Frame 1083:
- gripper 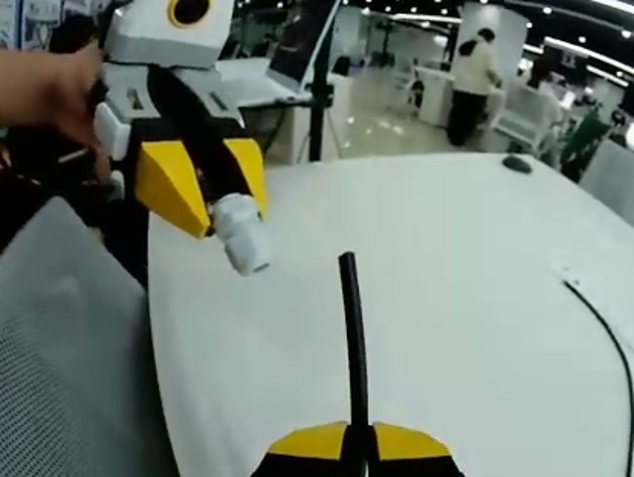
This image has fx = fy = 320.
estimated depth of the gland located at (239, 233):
124 mm.
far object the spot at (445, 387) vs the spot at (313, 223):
The spot at (313, 223).
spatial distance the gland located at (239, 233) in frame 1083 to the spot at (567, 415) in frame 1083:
363 mm.
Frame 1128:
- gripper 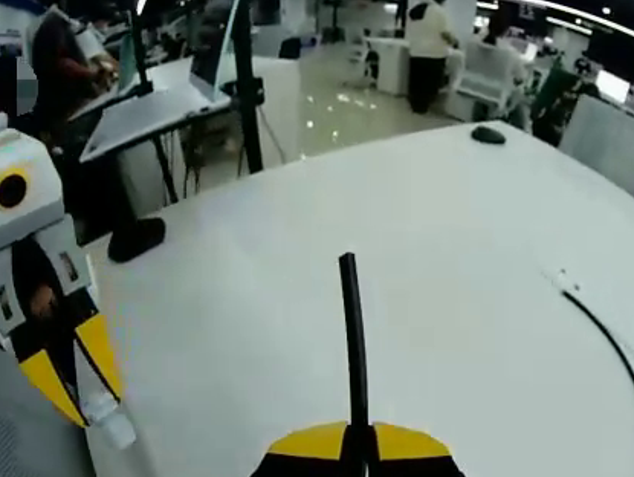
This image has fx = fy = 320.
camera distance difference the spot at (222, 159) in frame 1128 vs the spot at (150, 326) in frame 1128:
2015 mm.
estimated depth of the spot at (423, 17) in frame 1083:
4951 mm.
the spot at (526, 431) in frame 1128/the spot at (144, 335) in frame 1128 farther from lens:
The spot at (144, 335) in frame 1128.
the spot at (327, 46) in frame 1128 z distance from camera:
4926 mm.
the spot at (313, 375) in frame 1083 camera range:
282 mm.
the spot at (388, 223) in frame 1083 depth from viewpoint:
505 mm.
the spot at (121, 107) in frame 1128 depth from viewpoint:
615 mm.
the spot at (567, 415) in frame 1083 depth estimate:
227 mm.
